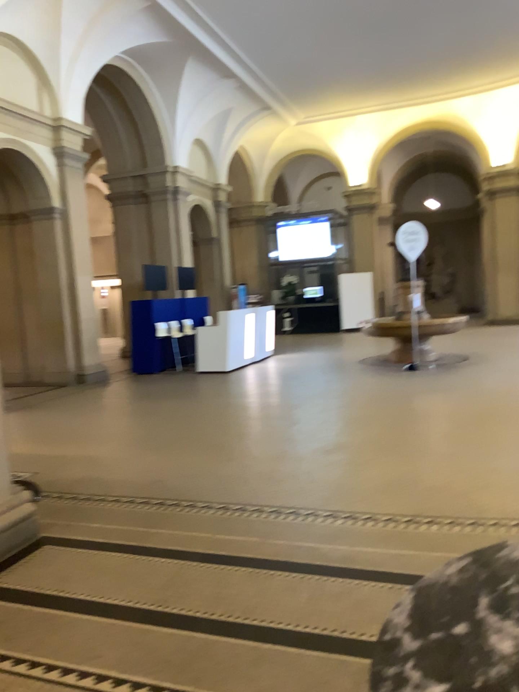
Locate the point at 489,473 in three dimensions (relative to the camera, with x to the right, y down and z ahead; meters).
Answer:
(1.67, 0.97, 4.11)

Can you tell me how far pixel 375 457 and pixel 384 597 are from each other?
2145mm

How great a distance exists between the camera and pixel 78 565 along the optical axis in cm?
316

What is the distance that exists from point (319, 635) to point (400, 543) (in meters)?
0.95

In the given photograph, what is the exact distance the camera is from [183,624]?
2.50 metres

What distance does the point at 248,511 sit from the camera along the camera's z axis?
3.80 metres

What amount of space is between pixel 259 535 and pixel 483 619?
3004 mm

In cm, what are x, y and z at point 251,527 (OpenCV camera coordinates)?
(-4, 117, 353)

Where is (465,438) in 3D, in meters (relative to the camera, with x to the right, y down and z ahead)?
(1.79, 0.86, 4.95)

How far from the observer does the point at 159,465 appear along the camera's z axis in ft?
15.8

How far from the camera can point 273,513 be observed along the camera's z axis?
3725 mm

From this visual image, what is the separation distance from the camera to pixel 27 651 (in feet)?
7.79

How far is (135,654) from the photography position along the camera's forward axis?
2326mm

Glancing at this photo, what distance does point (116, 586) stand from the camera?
2879 mm

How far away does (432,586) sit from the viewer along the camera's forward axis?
2.00 feet
